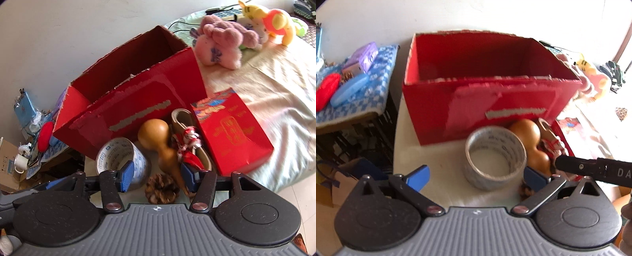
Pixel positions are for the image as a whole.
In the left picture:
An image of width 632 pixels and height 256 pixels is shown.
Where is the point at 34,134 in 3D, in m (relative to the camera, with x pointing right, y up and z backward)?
(-0.827, -0.048, -0.734)

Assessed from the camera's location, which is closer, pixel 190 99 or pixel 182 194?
pixel 182 194

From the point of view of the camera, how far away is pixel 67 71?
682 mm

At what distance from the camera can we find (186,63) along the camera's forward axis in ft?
0.624

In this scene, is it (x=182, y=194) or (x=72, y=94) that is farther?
(x=72, y=94)

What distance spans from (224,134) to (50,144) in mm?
602

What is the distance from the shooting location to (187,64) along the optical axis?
0.192 m

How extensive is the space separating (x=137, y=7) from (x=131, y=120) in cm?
61.8

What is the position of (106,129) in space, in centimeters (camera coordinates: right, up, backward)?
(-9.3, -0.3, -25.2)

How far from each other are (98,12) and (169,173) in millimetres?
735

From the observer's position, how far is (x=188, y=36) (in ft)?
1.504

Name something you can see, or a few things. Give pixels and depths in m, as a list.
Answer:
- tape roll (120, 156): 0.284 m
- red patterned cloth (189, 142): 0.199 m
- flat red gift box (231, 132): 0.180 m
- pine cone (161, 189): 0.188 m
- open red cardboard box (138, 102): 0.225 m
- brown gourd (158, 142): 0.231 m

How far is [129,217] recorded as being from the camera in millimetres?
49

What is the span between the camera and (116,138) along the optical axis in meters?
0.246

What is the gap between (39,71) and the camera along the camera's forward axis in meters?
0.613

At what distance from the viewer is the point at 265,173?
6.37 inches

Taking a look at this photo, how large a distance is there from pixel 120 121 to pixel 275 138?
26.1 cm

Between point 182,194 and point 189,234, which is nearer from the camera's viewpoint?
point 189,234
